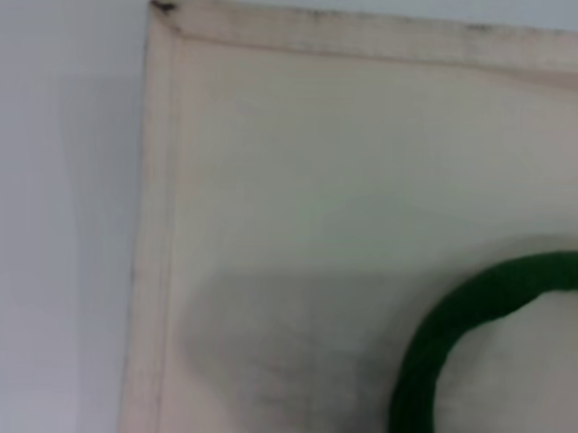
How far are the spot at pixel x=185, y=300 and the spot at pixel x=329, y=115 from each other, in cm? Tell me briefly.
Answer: distance from the spot at pixel x=185, y=300 to the spot at pixel x=329, y=115 is roughly 10cm
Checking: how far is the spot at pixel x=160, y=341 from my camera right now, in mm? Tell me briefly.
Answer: From where the picture was taken, the spot at pixel x=160, y=341 is about 241mm away.
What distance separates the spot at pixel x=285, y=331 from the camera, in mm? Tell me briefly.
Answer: The distance from the camera to the spot at pixel x=285, y=331 is 245mm.
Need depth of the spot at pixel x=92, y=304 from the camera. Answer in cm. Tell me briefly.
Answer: The camera sees the spot at pixel x=92, y=304 at a depth of 24cm.
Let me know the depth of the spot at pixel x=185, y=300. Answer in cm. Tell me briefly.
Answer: The depth of the spot at pixel x=185, y=300 is 24cm.
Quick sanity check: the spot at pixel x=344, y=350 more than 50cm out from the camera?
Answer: no
